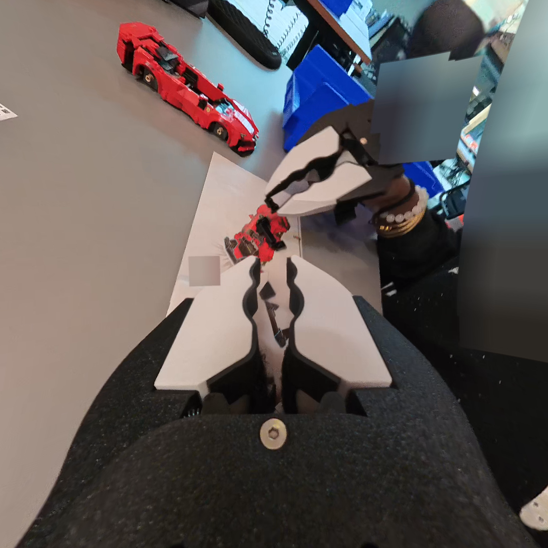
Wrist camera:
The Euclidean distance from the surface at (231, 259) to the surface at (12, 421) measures 15.7 cm.
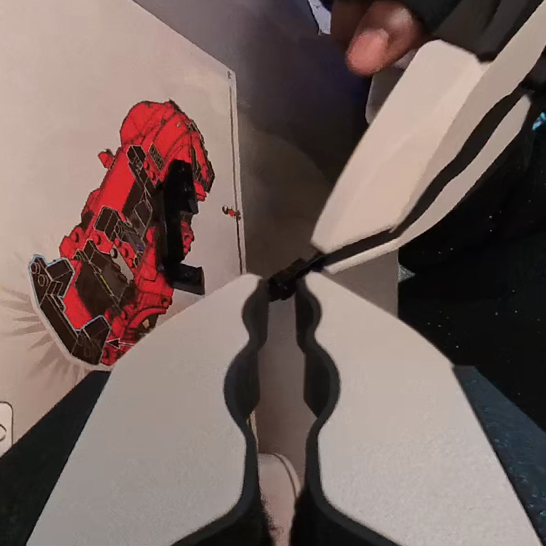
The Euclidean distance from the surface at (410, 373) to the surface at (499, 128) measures 10.5 cm.
